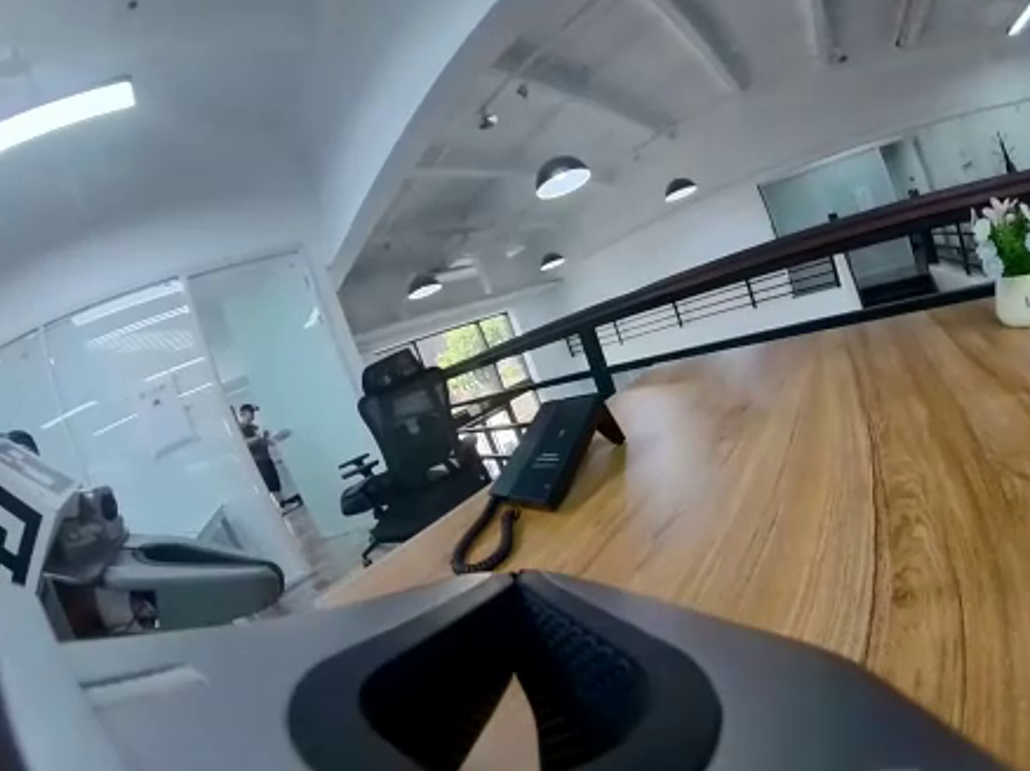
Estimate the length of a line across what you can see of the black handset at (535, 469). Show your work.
Real size ≈ 29.7 cm
Endpoints: (452, 553), (603, 402)
Apparent size = sqrt((603 - 452)^2 + (553 - 402)^2) = 214 px
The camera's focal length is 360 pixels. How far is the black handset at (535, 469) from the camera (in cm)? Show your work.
Depth = focal length * real size / apparent size = 360 * 29.7 / 214 = 50.0 cm
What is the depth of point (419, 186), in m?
4.136
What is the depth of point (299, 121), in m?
2.074
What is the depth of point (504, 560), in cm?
38.0
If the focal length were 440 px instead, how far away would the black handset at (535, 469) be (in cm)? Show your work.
Depth = focal length * real size / apparent size = 440 * 29.7 / 214 = 61.1 cm
